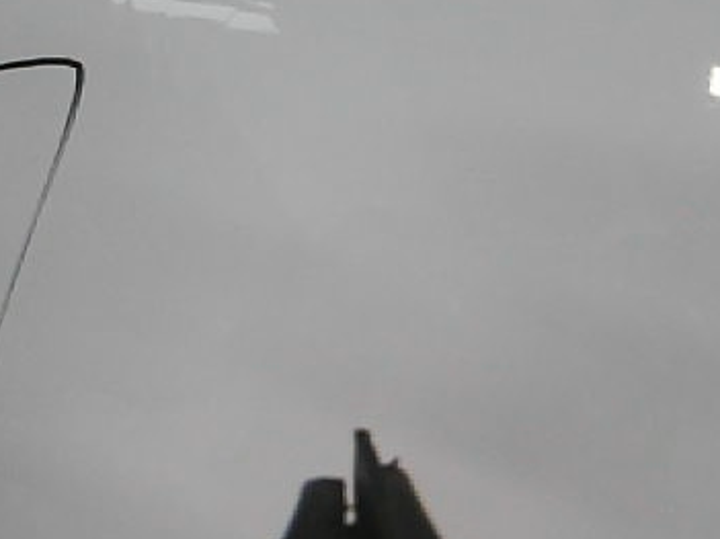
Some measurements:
Which of the surface at (604, 72) and the surface at (206, 177) is at the greater distance from the camera?
I'd go with the surface at (206, 177).
The surface at (1, 513) vs the surface at (384, 216), which is nearer the lens?
It looks like the surface at (384, 216) is nearer.
Could you estimate how far the surface at (40, 238) is from the camera? [mm]
Looks like 433 millimeters.
